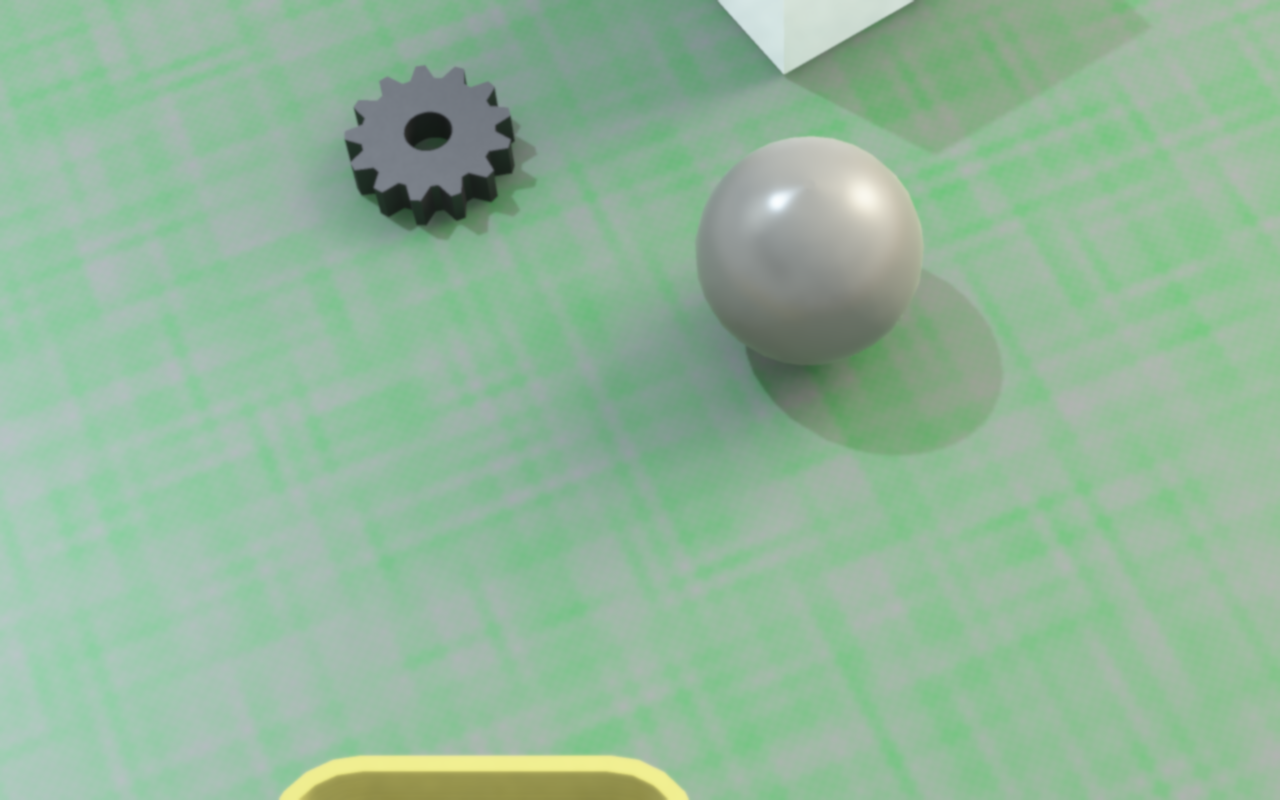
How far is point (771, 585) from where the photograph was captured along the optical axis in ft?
1.486

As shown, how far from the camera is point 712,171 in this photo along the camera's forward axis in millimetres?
501

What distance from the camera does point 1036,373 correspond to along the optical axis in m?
0.473

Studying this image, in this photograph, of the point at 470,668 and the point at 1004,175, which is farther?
the point at 1004,175

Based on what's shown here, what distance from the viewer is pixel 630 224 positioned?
495mm

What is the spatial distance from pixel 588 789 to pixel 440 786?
0.025 m

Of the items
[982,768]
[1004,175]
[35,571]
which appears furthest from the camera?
[1004,175]

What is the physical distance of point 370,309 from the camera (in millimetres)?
488

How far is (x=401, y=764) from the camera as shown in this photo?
0.410m

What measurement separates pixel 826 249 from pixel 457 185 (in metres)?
0.087

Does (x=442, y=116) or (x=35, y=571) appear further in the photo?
(x=442, y=116)

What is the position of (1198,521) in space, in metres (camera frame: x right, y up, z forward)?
(0.103, -0.022, 0.455)

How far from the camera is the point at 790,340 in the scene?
1.483 feet

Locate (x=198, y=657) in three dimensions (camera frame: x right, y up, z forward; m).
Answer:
(-0.081, -0.047, 0.452)

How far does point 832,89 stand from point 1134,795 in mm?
163

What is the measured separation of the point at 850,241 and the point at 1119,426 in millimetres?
66

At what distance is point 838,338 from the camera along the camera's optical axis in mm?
452
